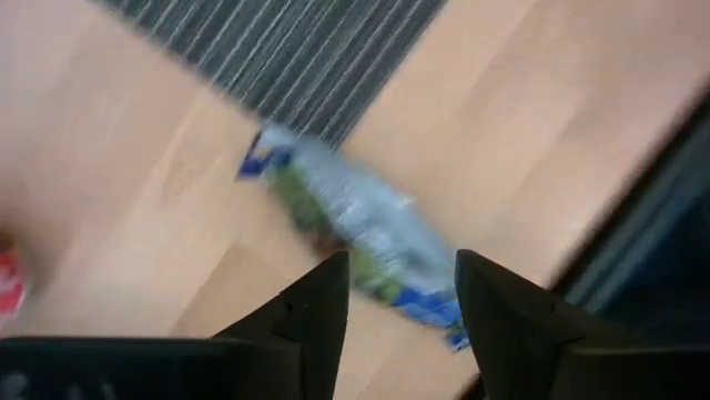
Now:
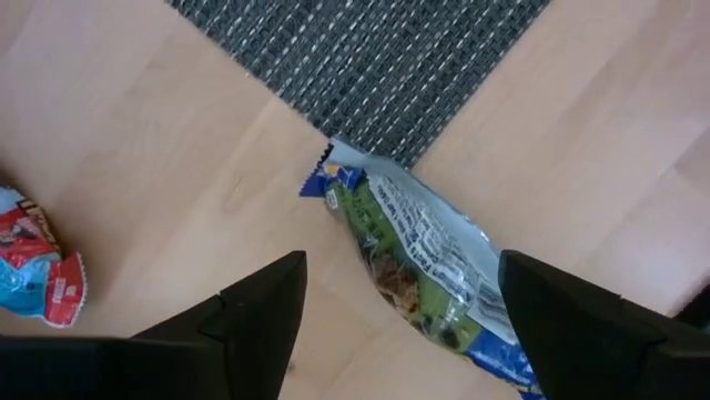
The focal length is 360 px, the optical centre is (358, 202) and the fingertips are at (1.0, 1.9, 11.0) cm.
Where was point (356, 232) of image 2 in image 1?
[291, 207]
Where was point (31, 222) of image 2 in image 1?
out of view
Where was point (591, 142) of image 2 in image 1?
[492, 118]
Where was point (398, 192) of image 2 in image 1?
[326, 172]
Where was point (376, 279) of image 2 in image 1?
[310, 248]
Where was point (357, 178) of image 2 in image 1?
[289, 160]
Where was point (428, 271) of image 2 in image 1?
[357, 239]
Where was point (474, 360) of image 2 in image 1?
[398, 311]
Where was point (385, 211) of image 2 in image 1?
[316, 189]
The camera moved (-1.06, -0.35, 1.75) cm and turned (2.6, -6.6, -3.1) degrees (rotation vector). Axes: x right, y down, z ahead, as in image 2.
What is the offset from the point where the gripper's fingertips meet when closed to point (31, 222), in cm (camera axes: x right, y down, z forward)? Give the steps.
In image 1: out of view, so can't triangulate
Estimated depth: about 14.6 cm
Right of the camera = (x - centre x) * depth / focal length = (31 - 358) * 14.6 / 360 = -13.3 cm
Down from the camera = (y - centre y) * depth / focal length = (222 - 202) * 14.6 / 360 = 0.8 cm
From the fingertips = (right, down, depth) - fingertips = (-13.3, 0.8, 14.6) - (1.0, 1.9, 11.0) = (-14.3, -1.1, 3.6) cm
Is that point where the fingertips would close? no
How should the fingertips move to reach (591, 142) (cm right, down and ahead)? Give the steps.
In image 1: (492, 118)
Lens distortion: small
Without the rotation = (492, 118) rotated by (-2.6, 6.6, 3.1) degrees = (544, 140)
Shift in x = 544 - 591 = -47 px
Pixels from centre = 544 - 358 = 186 px
Depth = (focal length * move right - pixels from centre * move ahead) / shift = (360 * (-1.06) - 186 * 1.75) / (-47) = (-381.6 - 325.5) / (-47) = -707.1 / (-47) = 15.0 cm
Right of the camera = (x - centre x) * depth / focal length = (591 - 358) * 15.0 / 360 = 9.7 cm
Down from the camera = (y - centre y) * depth / focal length = (142 - 202) * 15.0 / 360 = -2.5 cm
From the fingertips = (right, down, depth) - fingertips = (9.7, -2.5, 15.0) - (1.0, 1.9, 11.0) = (8.7, -4.4, 4.0) cm
Is that point where the fingertips would close? no
